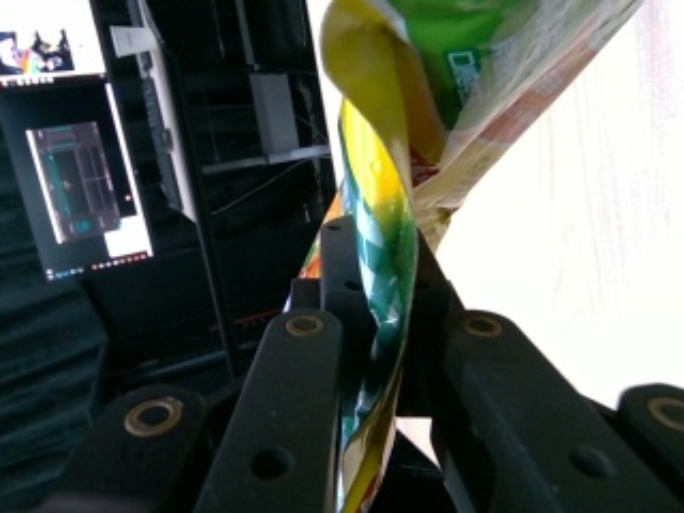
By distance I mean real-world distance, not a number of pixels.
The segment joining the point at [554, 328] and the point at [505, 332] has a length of 0.28 m.
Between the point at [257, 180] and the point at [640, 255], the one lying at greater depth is the point at [257, 180].
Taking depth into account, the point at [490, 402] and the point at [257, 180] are 1.93 m apart.
